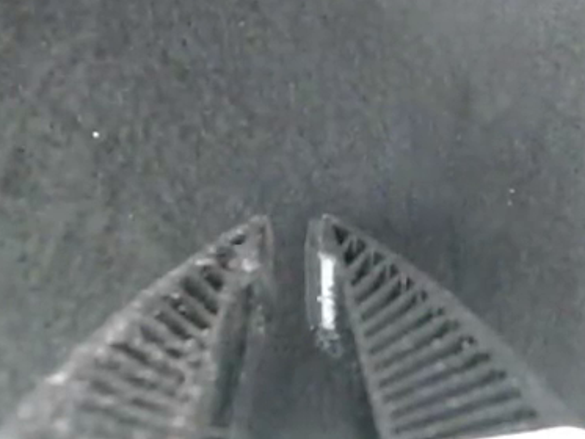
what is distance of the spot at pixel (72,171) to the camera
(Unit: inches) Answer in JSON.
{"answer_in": 6}
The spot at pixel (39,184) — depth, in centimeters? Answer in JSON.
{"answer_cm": 14}
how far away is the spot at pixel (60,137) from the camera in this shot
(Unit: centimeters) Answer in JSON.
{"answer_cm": 14}
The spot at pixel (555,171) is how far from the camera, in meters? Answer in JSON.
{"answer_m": 0.18}
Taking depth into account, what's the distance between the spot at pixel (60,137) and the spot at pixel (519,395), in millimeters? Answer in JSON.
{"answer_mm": 99}
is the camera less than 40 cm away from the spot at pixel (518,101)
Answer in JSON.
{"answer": true}
